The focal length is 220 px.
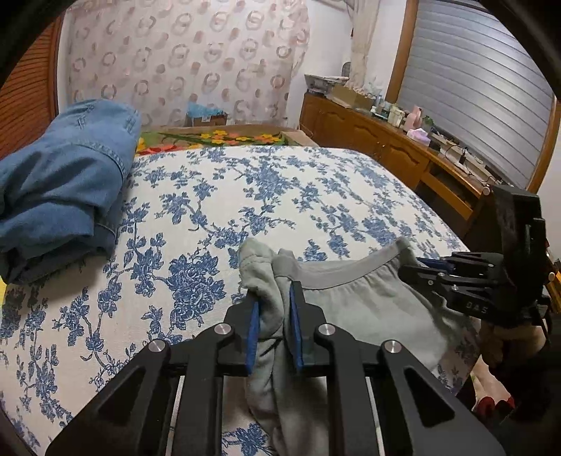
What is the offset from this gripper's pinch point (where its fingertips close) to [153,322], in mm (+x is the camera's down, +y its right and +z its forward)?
(30, -92, 5)

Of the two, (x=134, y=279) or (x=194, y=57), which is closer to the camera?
(x=134, y=279)

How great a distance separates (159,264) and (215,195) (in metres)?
0.118

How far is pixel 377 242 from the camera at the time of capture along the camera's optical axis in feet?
0.797

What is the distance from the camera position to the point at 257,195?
0.275 meters

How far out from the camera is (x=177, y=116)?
1.615 meters

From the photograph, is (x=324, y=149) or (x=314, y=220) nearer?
(x=314, y=220)

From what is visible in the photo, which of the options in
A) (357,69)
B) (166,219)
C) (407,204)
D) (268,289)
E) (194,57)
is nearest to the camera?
(268,289)

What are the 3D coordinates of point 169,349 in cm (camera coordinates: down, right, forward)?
(4.0, -3.7, 6.2)

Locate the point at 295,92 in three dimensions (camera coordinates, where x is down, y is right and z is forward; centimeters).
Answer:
(-149.4, 20.6, 190.8)

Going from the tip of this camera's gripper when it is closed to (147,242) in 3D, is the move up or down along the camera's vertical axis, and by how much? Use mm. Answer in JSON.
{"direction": "up", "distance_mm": 29}

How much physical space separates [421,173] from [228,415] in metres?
1.468

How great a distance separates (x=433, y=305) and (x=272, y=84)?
220.4 cm

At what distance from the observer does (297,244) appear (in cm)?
22.3

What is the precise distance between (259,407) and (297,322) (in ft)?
0.214

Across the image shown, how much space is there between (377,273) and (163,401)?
18.9 centimetres

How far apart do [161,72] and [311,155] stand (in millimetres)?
1833

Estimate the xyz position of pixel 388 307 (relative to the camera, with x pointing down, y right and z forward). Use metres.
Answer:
(0.062, 0.097, 0.162)

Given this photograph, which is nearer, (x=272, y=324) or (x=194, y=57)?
(x=272, y=324)

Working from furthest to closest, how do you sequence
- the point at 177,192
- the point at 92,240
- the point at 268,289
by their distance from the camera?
the point at 177,192 → the point at 92,240 → the point at 268,289

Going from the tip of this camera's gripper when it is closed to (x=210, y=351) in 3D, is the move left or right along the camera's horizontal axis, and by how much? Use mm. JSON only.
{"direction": "left", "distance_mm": 21}

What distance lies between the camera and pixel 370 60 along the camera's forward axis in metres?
1.475

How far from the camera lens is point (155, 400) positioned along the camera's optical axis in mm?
42

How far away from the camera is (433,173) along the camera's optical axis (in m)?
1.053

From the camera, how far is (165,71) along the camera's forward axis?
50.21 inches

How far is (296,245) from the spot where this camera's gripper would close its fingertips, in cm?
9.6

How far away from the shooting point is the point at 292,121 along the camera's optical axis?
2.121 m
